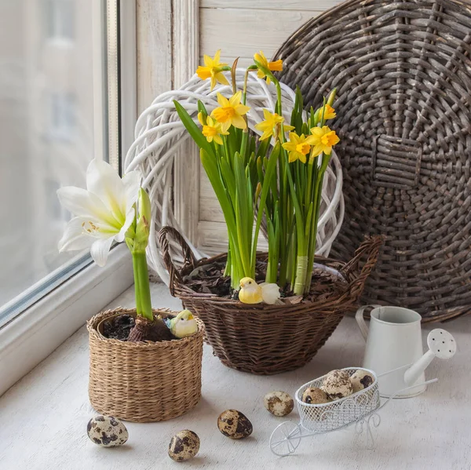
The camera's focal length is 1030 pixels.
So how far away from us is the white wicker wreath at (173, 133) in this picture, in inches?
The camera is 45.5 in from the white wicker wreath at (173, 133).
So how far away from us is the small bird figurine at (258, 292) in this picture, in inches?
The camera is 38.3 in from the small bird figurine at (258, 292).
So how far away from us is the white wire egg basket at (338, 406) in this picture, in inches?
The camera is 35.9 in from the white wire egg basket at (338, 406).
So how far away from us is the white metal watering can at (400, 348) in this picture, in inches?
The camera is 39.8 in from the white metal watering can at (400, 348).
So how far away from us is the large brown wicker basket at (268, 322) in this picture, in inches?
The camera is 39.2 in from the large brown wicker basket at (268, 322).
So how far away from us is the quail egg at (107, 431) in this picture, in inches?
The camera is 36.0 in from the quail egg at (107, 431).
